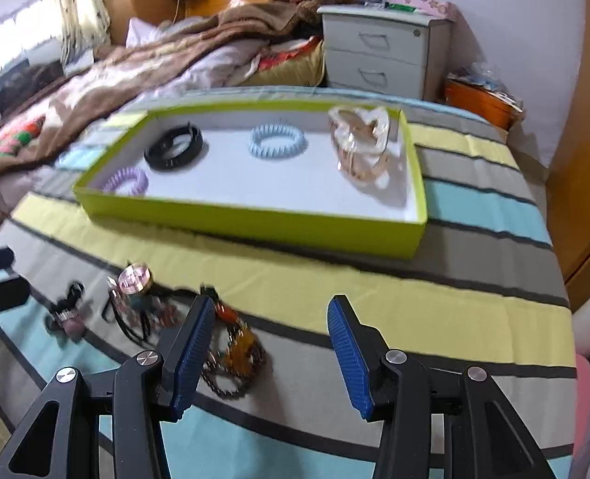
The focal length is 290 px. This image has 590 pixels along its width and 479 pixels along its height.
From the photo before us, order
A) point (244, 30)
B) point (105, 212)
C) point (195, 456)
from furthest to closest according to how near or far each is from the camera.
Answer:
point (244, 30) → point (105, 212) → point (195, 456)

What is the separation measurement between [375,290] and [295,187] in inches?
4.01

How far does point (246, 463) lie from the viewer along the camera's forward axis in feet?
0.332

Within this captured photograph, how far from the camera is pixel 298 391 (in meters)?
0.125

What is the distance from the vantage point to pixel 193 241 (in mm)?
190

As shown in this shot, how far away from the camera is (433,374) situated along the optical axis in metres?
0.073

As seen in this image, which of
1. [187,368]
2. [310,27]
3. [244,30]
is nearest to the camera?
[187,368]

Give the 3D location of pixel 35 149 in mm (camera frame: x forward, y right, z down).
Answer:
(490, -679, -237)

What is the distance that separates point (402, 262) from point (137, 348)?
16.8 cm

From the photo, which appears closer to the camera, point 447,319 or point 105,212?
point 447,319

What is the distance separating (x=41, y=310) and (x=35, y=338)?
2.5cm

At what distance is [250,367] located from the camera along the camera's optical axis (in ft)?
0.418

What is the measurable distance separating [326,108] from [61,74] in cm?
263.4

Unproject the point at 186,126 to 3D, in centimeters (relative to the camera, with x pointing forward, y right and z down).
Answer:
(26.7, -11.2, -11.9)

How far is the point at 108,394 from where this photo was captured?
5.9cm

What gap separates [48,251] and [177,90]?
552mm

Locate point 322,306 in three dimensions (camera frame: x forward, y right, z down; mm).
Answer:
(155, 16, 37)

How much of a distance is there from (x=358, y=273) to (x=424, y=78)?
887 mm

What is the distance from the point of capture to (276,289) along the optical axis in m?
0.163

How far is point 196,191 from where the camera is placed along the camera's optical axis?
0.725ft

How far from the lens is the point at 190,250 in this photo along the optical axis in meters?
0.185

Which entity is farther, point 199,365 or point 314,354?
point 314,354

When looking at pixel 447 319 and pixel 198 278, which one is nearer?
pixel 447 319
